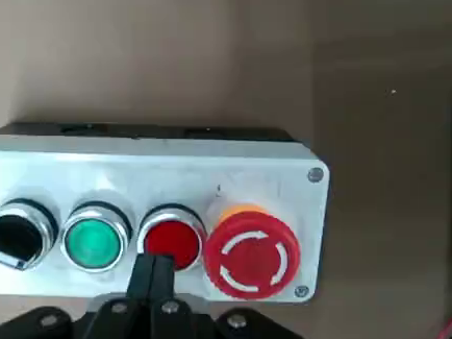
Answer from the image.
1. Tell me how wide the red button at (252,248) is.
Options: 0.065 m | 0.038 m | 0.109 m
0.038 m
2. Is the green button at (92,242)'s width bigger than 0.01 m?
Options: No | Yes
Yes
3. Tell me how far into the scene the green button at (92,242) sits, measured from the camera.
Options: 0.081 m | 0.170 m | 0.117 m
0.170 m
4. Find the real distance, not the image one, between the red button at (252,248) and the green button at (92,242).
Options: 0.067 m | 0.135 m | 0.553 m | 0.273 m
0.067 m
